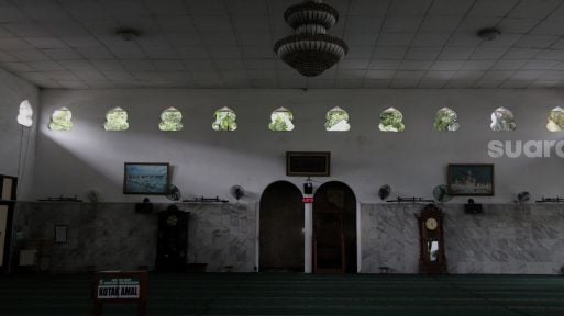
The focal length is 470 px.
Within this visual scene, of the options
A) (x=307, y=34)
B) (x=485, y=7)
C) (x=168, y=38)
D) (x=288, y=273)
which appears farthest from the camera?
(x=288, y=273)

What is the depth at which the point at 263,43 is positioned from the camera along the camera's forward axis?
7.85m

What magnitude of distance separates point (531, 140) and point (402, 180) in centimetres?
298

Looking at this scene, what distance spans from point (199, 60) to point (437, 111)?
17.4 ft

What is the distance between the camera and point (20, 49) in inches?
329

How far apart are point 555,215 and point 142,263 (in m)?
8.87

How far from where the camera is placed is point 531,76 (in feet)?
30.6

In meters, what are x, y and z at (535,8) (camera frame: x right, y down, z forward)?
(3.56, -2.10, 6.34)

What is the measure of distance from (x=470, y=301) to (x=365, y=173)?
13.8ft

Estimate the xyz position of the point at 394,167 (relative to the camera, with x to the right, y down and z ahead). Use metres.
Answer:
(2.47, 0.21, 10.21)

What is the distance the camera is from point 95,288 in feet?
12.8

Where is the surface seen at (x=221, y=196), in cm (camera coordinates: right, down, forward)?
(-131, 85, 1035)

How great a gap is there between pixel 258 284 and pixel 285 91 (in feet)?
14.6

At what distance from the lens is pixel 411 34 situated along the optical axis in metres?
7.33

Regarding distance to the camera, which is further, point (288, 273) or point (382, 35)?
point (288, 273)

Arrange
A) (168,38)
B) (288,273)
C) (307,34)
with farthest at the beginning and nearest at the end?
(288,273), (168,38), (307,34)

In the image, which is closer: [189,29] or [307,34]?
[307,34]

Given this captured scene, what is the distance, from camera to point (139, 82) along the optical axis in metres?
10.3

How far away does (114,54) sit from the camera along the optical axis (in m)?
8.51

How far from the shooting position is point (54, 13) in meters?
6.88

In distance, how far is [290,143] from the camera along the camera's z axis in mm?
10421

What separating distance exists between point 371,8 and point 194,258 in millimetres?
6444

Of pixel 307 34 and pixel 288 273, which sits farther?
pixel 288 273
